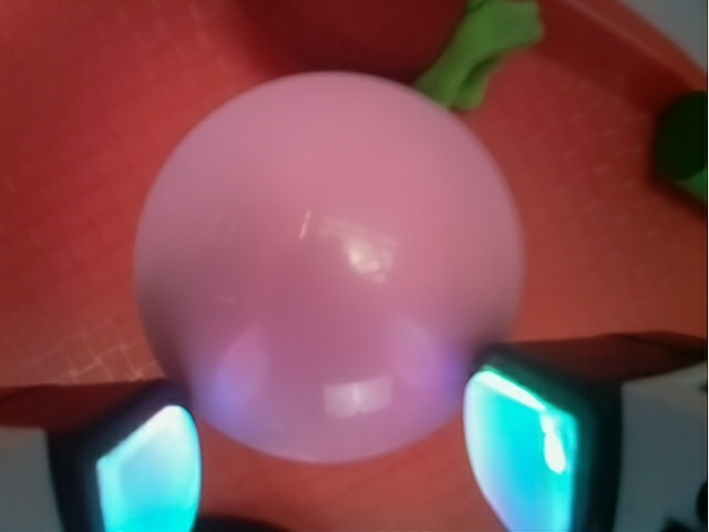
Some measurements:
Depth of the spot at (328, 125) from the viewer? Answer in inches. Around 2.7 in.
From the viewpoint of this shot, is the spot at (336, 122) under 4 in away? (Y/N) Y.
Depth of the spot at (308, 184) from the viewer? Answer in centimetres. About 6.7 cm from the camera.
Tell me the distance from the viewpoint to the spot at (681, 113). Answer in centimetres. Somewhere near 9.5 cm.
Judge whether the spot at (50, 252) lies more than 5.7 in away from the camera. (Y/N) N.
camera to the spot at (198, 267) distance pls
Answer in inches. Maybe 2.6 in.
